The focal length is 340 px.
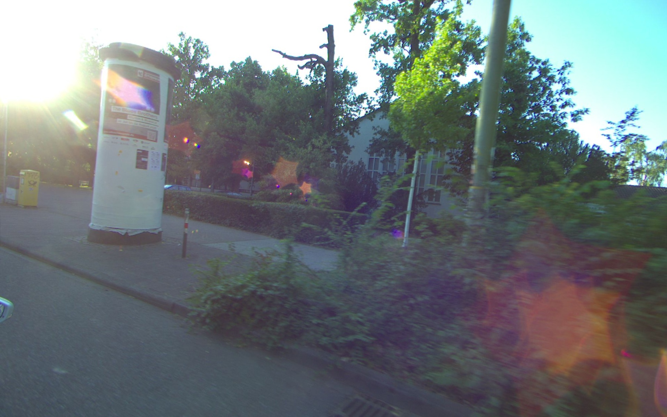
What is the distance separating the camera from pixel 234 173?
37.8 meters

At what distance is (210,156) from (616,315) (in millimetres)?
38800

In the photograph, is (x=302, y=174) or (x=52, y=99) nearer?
(x=302, y=174)

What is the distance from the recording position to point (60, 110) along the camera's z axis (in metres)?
24.1

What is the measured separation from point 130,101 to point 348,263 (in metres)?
5.83

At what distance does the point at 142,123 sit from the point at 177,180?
45.4 metres

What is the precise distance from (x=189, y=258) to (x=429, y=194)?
17435 millimetres

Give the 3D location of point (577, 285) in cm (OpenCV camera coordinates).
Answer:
(232, 62, 328)

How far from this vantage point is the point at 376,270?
13.9ft

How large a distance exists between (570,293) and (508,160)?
51.0ft

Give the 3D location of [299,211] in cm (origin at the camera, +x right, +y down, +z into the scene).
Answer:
(-119, -21, 1136)

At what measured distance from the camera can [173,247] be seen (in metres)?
7.89

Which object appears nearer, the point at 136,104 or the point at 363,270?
the point at 363,270

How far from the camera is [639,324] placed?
2614 mm

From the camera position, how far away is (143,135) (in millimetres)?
7589

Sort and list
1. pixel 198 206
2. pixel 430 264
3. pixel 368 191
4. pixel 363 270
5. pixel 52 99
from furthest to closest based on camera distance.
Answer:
pixel 52 99, pixel 368 191, pixel 198 206, pixel 363 270, pixel 430 264

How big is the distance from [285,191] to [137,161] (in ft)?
28.8

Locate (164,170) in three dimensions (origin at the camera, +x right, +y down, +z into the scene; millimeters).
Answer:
(-4101, -1093, 8254)

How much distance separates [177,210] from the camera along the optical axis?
592 inches

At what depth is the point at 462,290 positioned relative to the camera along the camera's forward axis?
4.09 m

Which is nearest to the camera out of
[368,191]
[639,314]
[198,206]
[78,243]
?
[639,314]

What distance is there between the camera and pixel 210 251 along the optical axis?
7.84 m
